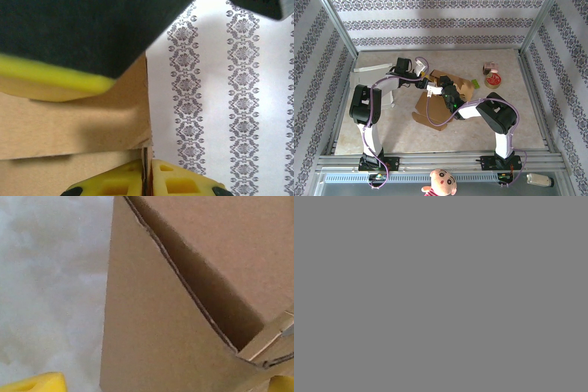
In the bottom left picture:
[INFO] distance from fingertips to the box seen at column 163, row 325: 28 mm
